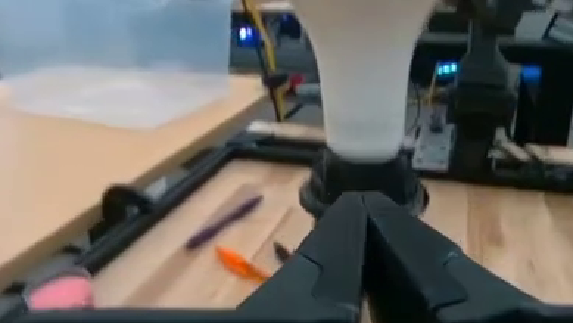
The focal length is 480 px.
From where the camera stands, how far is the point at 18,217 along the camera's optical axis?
1.914 feet

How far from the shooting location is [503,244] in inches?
19.76

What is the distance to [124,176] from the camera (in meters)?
0.68

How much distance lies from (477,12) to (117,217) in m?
0.46

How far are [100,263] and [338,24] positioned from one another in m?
0.43

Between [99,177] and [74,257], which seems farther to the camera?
[99,177]

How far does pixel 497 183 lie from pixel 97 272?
1.623 ft

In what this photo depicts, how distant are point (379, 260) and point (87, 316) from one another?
0.06m

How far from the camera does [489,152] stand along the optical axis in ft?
2.11

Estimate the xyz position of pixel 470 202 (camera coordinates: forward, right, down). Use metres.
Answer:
(0.588, 0.232, 0.052)

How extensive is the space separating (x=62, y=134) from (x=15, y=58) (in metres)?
0.19

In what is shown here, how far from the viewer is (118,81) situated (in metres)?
0.85

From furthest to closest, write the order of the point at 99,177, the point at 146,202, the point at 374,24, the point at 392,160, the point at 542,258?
1. the point at 99,177
2. the point at 146,202
3. the point at 542,258
4. the point at 392,160
5. the point at 374,24

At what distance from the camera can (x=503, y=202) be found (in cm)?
58.5

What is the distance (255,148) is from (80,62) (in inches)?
14.32

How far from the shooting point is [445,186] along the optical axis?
63.4 centimetres

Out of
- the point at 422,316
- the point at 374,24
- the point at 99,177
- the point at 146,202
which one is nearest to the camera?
the point at 422,316

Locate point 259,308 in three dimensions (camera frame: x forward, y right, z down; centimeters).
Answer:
(5.8, -0.3, 1.7)

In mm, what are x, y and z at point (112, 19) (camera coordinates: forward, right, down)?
(777, -279, -229)

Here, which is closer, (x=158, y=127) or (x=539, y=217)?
(x=539, y=217)

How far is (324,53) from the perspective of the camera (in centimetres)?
16.3

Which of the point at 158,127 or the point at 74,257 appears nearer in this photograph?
the point at 74,257

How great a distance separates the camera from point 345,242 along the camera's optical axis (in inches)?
3.06
